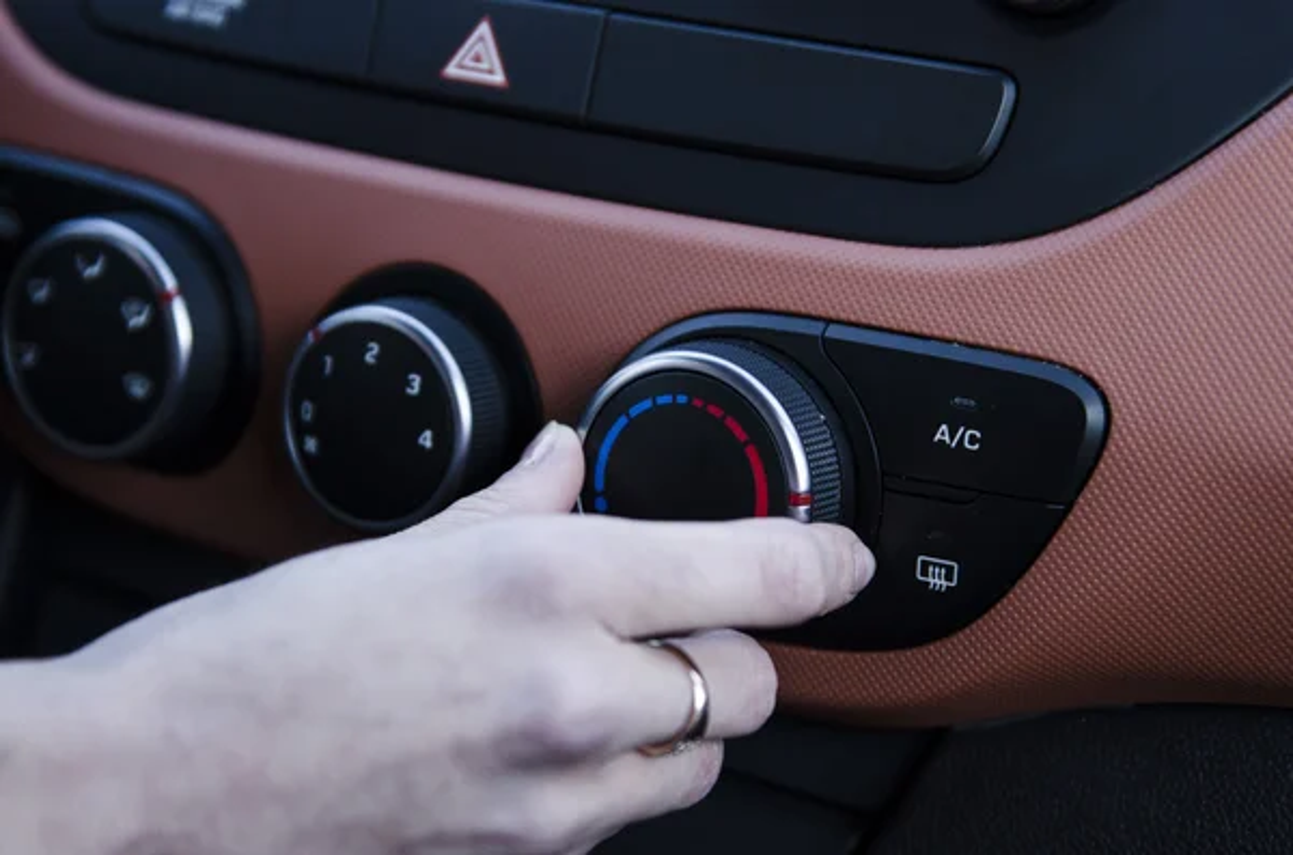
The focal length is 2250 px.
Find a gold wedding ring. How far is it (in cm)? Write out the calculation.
Pixel: (692, 716)
Edges: (679, 752), (686, 651)
Size in pixels = sqrt((686 - 679)^2 + (752 - 651)^2) = 101 px
Actual size ≈ 1.8 cm
Depth = focal length * actual size / size in pixels = 2250 * 1.8 / 101 = 40.1 cm
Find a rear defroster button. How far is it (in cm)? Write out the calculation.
Pixel: (942, 567)
Edges: (815, 632), (1057, 507)
Size in pixels = sqrt((1057 - 815)^2 + (632 - 507)^2) = 272 px
Actual size ≈ 5.5 cm
Depth = focal length * actual size / size in pixels = 2250 * 5.5 / 272 = 45.5 cm
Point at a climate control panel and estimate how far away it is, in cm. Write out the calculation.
Pixel: (852, 457)
Edges: (589, 410), (1076, 496)
Size in pixels = sqrt((1076 - 589)^2 + (496 - 410)^2) = 495 px
Actual size ≈ 9.9 cm
Depth = focal length * actual size / size in pixels = 2250 * 9.9 / 495 = 45.0 cm
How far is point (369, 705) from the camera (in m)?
0.389
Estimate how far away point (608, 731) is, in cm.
38.7
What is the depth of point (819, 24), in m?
0.458
